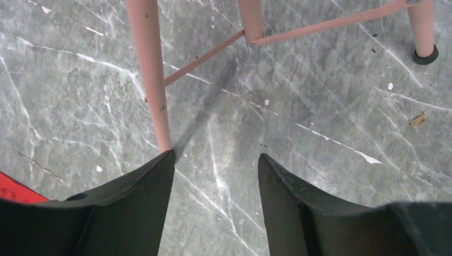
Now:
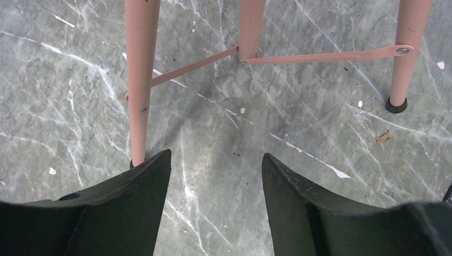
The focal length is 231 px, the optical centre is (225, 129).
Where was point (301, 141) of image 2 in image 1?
[328, 128]
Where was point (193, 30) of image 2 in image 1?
[212, 26]
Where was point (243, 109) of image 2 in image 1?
[267, 100]
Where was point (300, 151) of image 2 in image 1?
[327, 139]
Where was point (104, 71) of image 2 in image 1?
[133, 75]
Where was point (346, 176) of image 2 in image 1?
[376, 161]
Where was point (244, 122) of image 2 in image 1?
[269, 114]
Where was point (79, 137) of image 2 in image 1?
[118, 138]
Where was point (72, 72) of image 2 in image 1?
[106, 78]
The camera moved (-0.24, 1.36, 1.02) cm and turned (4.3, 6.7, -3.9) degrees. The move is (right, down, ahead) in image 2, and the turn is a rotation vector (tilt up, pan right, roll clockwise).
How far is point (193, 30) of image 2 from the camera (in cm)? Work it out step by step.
In image 1: (212, 26)
Lens distortion: small
With the camera's turn undone = (212, 26) rotated by (-4.3, -6.7, 3.9) degrees = (192, 44)
Shift in y = 44 − 30 = 14 px
Pixels from centre = 44 − 129 = -85 px
Depth = (focal length × move down − pixels from centre × move ahead) ÷ shift = (231 × 1.36 − (-85) × 1.02) ÷ 14 = (314.16 − (-86.7)) ÷ 14 = 400.86 ÷ 14 = 28.6 cm
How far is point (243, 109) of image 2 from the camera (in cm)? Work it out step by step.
In image 1: (267, 100)
Lens distortion: small
With the camera's turn undone = (267, 100) rotated by (-4.3, -6.7, 3.9) degrees = (241, 120)
Shift in y = 120 − 109 = 11 px
Pixels from centre = 120 − 129 = -9 px
Depth = (focal length × move down − pixels from centre × move ahead) ÷ shift = (231 × 1.36 − (-9) × 1.02) ÷ 11 = (314.16 − (-9.18)) ÷ 11 = 323.34 ÷ 11 = 29.4 cm
